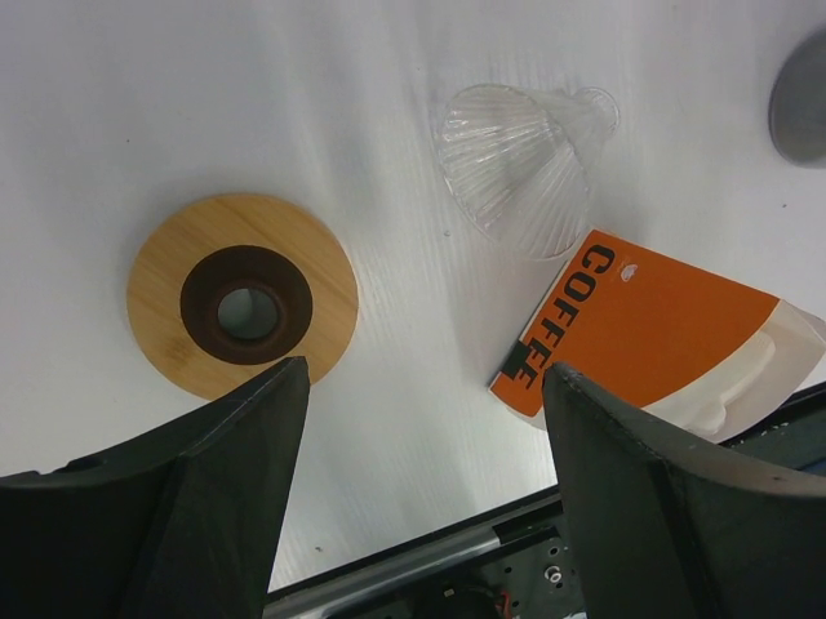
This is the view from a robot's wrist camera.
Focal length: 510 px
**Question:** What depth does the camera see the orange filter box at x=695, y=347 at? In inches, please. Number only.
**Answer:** 9.3

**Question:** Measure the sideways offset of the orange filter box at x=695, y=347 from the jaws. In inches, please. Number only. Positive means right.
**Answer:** 5.0

